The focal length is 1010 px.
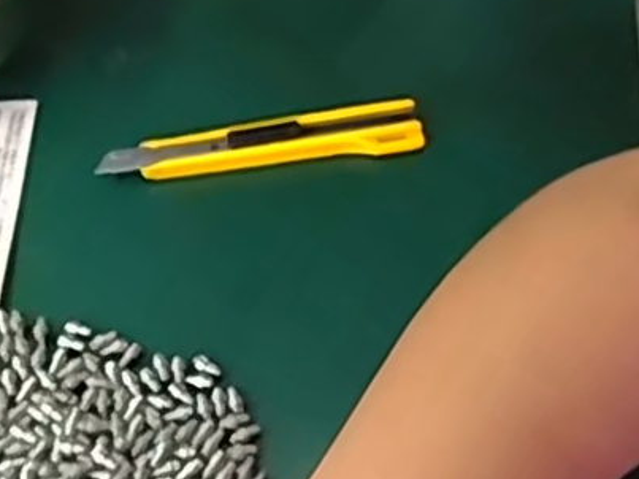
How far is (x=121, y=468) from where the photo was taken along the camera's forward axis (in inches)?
13.09

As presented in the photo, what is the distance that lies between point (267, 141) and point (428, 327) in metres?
0.150

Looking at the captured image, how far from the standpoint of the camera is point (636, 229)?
11.43 inches

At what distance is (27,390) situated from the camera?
0.351 meters

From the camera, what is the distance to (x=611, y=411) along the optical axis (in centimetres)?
26.5

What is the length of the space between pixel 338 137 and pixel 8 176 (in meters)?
0.137

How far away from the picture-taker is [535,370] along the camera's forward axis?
263 millimetres

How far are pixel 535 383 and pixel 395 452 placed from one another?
0.044m

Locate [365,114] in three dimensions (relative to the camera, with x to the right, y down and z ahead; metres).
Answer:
(0.018, -0.051, 0.407)

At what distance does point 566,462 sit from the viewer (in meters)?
0.258

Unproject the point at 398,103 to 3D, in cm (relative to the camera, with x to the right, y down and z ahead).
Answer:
(3.2, -5.6, 41.1)

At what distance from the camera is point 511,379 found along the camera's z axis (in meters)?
0.260

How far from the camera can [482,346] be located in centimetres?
26.6

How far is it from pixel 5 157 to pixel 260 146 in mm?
109

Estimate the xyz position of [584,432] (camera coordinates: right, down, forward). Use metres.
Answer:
(0.066, 0.047, 0.262)

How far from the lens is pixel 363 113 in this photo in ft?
1.336
